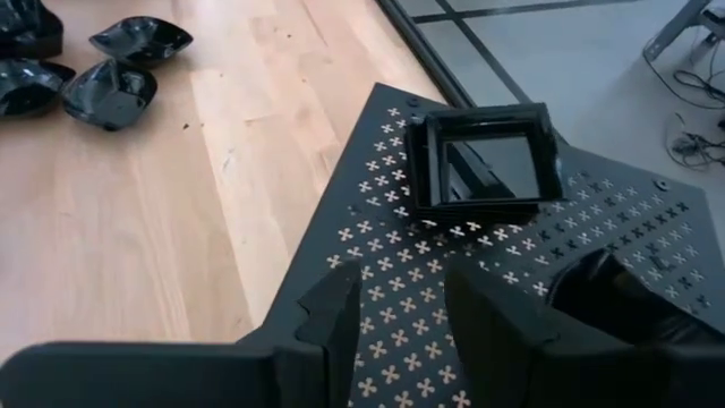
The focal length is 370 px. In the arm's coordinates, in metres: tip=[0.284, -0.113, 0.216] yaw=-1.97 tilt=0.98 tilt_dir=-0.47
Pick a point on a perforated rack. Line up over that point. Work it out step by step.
Perforated rack: pixel (385, 285)
Spot straight below the gripper: (371, 335)
Gap right in the image ≈ 0.006 m
Gap up in the image ≈ 0.023 m
Image right, in the arm's axes = (cos(yaw), sin(yaw)) = (cos(-1.97), sin(-1.97)) = (-0.389, -0.921)
Image up, in the arm's axes = (-sin(yaw), cos(yaw)) = (0.921, -0.389)
Move = gap right · image right + gap up · image up = 0.006 · (-0.389, -0.921) + 0.023 · (0.921, -0.389) = (0.019, -0.014) m
Target = tip + move = (0.284, -0.113) + (0.019, -0.014) = (0.303, -0.127) m
Distance to move = √(0.019² + (-0.014)²) = 0.024 m
Lined up before the move (within 0.02 m)? 0.024 ≥ 0.02, so no
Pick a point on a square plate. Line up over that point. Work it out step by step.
Square plate: pixel (487, 164)
Spot straight below the gripper: (371, 335)
Gap right in the image ≈ 0.056 m
Gap up in the image ≈ 0.078 m
Image right, in the arm's axes = (cos(yaw), sin(yaw)) = (cos(-1.97), sin(-1.97)) = (-0.389, -0.921)
Image up, in the arm's axes = (-sin(yaw), cos(yaw)) = (0.921, -0.389)
Move = gap right · image right + gap up · image up = 0.056 · (-0.389, -0.921) + 0.078 · (0.921, -0.389) = (0.050, -0.082) m
Target = tip + move = (0.284, -0.113) + (0.050, -0.082) = (0.334, -0.195) m
Distance to move = √(0.050² + (-0.082)²) = 0.096 m
Lined up before the move (within 0.02 m)? 0.096 ≥ 0.02, so no
